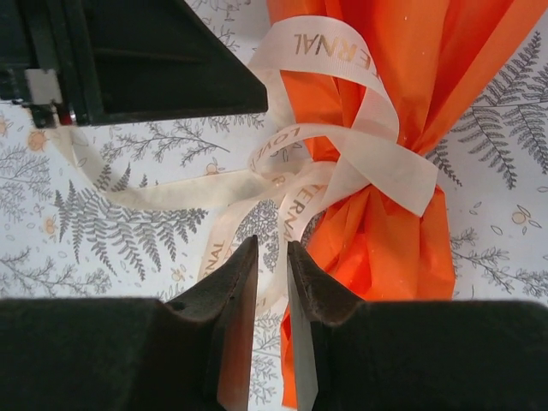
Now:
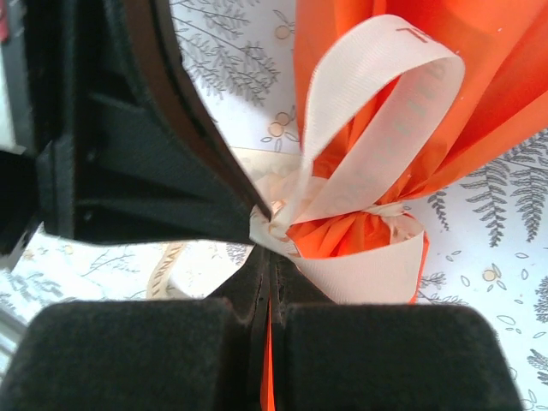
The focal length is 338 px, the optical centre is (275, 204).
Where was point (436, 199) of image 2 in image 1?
[440, 161]
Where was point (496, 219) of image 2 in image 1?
[504, 162]
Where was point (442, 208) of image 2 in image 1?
[448, 167]
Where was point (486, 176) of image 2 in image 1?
[480, 126]
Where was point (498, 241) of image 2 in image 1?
[514, 181]
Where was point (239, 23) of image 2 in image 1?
hidden
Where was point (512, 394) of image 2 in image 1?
on the gripper
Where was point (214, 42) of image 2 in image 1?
hidden
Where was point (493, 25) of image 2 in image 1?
out of view
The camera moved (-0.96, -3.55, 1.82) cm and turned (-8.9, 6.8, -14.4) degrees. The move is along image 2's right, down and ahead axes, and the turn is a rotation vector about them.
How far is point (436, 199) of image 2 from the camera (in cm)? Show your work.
In image 1: (440, 161)
Lens distortion: small
Without the rotation = (440, 161) rotated by (8.9, -6.8, 14.4) degrees = (408, 147)
Shift in y = 147 - 199 = -52 px
Pixels from centre = 147 - 204 = -57 px
Depth = (focal length * move down - pixels from centre * move ahead) / shift = (338 * (-3.55) - (-57) * 1.82) / (-52) = (-1199.9 - (-103.74)) / (-52) = -1096.16 / (-52) = 21.1 cm
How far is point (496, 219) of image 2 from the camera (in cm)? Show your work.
In image 1: (504, 162)
Lens distortion: small
Without the rotation = (504, 162) rotated by (8.9, -6.8, 14.4) degrees = (463, 164)
Shift in y = 164 - 219 = -55 px
Pixels from centre = 164 - 204 = -40 px
Depth = (focal length * move down - pixels from centre * move ahead) / shift = (338 * (-3.55) - (-40) * 1.82) / (-55) = (-1199.9 - (-72.8)) / (-55) = -1127.1 / (-55) = 20.5 cm
